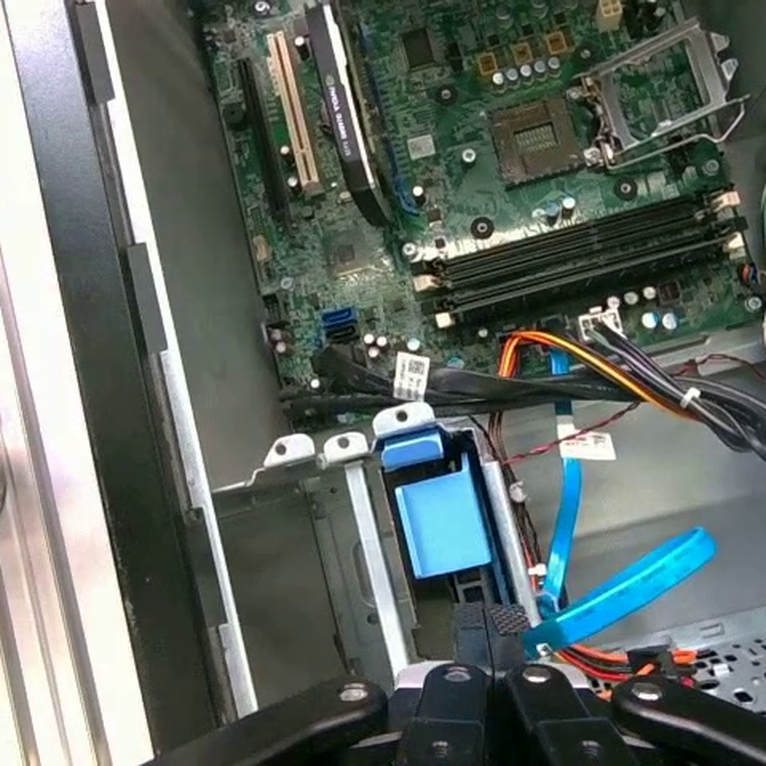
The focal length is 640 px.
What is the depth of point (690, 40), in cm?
30.1
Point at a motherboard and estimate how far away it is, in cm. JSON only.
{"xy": [468, 171], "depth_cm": 32.7}
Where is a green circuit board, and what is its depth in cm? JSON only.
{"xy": [433, 55], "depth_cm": 33.3}
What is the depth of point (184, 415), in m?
0.17
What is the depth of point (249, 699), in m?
0.17
